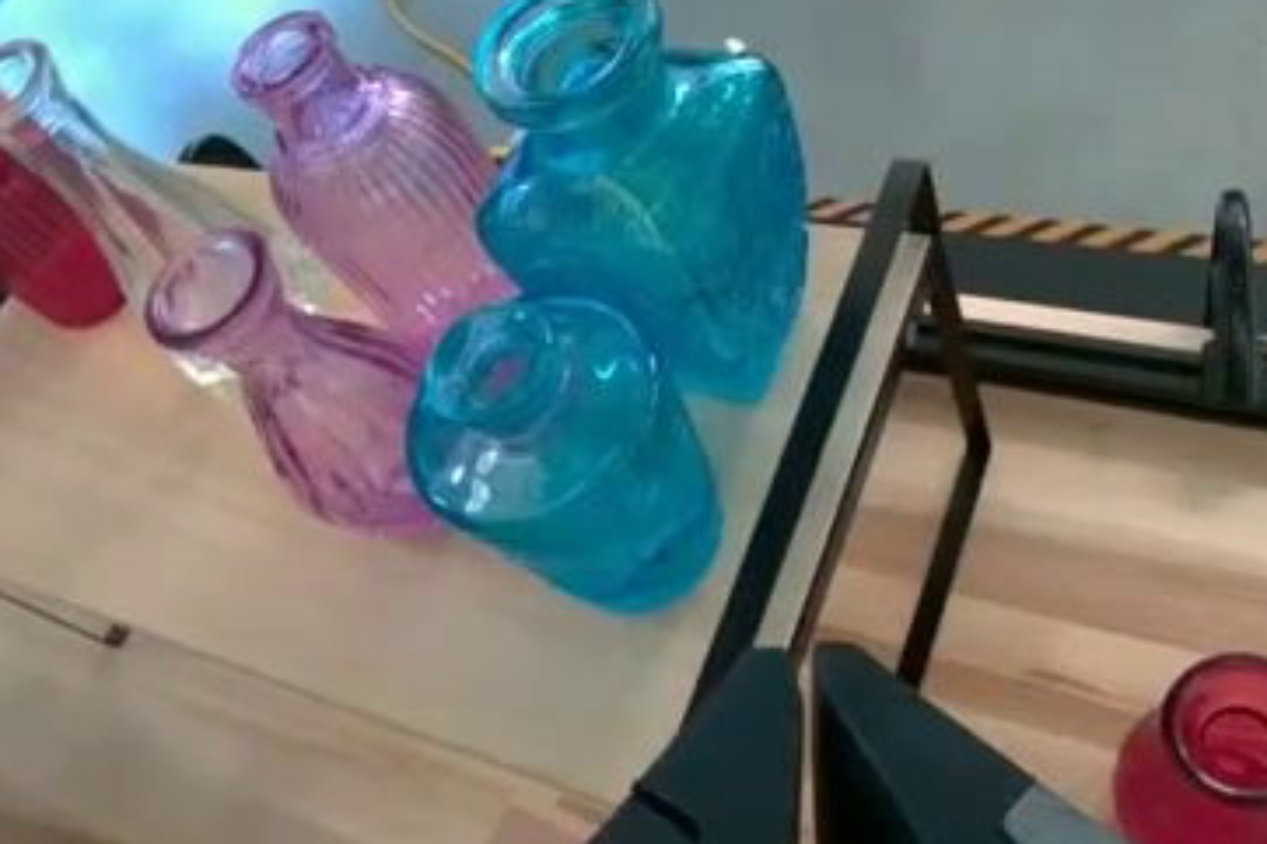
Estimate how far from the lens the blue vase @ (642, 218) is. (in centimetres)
about 27.2 cm
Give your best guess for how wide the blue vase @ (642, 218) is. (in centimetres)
about 6.9 cm
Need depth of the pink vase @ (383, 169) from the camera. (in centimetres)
about 31.5 cm
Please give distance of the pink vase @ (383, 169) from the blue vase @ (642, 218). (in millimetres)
about 89 mm
